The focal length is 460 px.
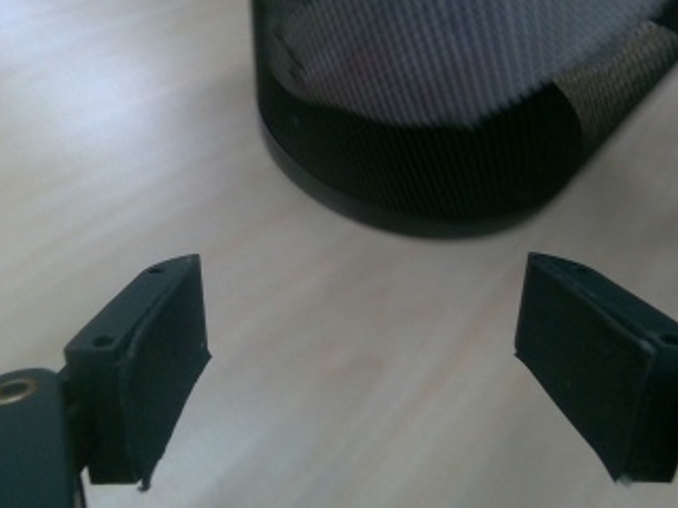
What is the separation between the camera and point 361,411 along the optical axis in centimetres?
18.2

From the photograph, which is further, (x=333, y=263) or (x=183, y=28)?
(x=183, y=28)

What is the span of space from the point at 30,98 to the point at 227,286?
17.3cm

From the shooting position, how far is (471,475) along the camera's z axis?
0.175 metres

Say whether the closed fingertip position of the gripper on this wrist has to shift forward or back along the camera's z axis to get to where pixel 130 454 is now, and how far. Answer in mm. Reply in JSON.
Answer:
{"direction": "back", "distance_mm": 48}

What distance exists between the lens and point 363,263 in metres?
0.222

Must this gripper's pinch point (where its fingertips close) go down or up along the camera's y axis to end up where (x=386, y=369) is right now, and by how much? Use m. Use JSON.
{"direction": "down", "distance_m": 0.041}

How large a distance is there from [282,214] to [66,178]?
0.111 metres

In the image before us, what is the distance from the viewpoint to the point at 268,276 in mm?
209

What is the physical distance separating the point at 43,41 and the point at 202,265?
8.18 inches

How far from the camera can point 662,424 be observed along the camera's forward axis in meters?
0.067

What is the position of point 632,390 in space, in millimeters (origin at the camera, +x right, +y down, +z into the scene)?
(42, 20, 68)

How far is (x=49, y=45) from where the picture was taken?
0.285 metres

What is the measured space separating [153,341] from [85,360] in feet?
0.036

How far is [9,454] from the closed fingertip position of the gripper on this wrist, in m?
0.078

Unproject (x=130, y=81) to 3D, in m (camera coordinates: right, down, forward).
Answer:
(-0.128, -0.106, 0.274)

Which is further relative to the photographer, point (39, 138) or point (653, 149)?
point (653, 149)

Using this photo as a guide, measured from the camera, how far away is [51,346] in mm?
176

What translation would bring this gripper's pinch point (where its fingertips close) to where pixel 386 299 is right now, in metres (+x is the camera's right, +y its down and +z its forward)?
(0.017, 0.013, 0.099)

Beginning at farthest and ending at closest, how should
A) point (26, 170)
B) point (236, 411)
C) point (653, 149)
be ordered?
1. point (653, 149)
2. point (26, 170)
3. point (236, 411)

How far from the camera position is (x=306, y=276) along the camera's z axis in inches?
8.37

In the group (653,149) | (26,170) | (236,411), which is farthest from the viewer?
(653,149)

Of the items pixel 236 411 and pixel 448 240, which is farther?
pixel 448 240

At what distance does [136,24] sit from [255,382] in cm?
26.9

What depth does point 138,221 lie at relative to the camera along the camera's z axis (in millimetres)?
216

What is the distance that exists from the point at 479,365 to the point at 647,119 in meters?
0.248

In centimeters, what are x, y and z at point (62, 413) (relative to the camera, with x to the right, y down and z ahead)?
(-3.5, 2.1, 5.7)
